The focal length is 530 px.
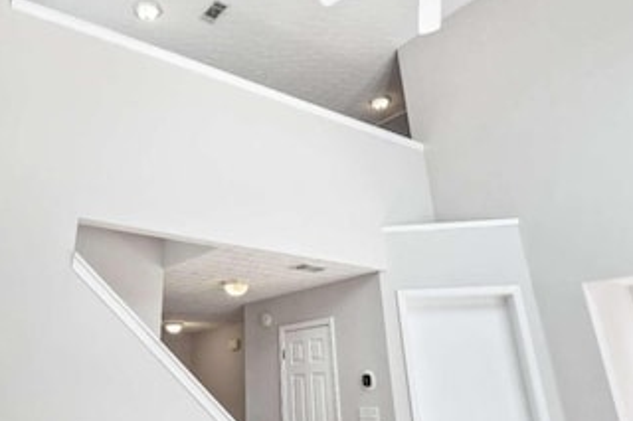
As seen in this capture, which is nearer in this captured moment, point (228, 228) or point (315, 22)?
point (228, 228)

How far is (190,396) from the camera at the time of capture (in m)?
2.90

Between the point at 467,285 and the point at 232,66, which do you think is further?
the point at 232,66

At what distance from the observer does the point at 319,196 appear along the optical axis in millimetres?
4382

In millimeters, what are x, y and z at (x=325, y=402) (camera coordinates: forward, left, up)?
(5148, -21, -1714)

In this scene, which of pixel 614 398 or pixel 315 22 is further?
pixel 315 22

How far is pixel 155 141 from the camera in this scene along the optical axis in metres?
3.39

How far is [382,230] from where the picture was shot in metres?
4.82

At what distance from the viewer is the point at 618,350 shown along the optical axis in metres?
4.70

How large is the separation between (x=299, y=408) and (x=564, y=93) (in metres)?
3.72

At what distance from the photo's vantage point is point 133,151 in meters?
3.25

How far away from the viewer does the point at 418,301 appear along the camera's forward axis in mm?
4776

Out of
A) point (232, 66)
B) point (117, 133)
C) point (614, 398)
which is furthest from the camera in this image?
point (232, 66)

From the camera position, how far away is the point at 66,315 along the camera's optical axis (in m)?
2.64

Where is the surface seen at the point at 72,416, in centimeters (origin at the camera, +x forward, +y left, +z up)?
(254, 120, -99)

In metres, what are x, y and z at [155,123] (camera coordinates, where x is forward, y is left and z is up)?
(3.42, 1.11, 0.60)

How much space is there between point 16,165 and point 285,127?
2172mm

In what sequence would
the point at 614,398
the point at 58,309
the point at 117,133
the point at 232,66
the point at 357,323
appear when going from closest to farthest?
the point at 58,309
the point at 117,133
the point at 614,398
the point at 357,323
the point at 232,66

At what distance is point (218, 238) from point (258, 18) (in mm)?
2717

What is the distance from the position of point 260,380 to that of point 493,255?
9.18 feet

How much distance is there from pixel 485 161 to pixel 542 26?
50.7 inches

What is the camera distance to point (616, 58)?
443 centimetres

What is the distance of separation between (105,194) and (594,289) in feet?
12.0
